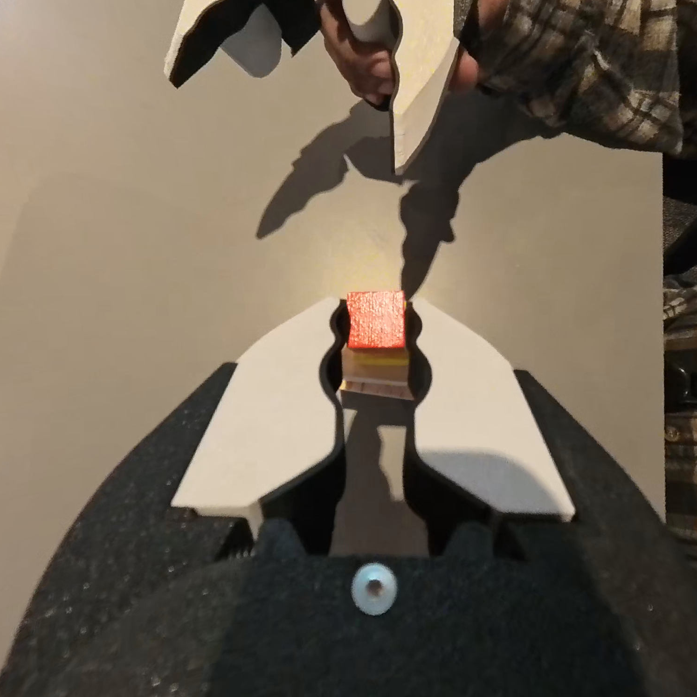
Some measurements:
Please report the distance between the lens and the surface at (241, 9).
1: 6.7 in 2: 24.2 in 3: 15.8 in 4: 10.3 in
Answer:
1
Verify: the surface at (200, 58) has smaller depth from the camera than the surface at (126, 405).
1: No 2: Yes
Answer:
2
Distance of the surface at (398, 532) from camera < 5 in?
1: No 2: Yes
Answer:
1
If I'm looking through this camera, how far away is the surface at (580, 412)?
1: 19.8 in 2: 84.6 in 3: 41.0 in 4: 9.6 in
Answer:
4
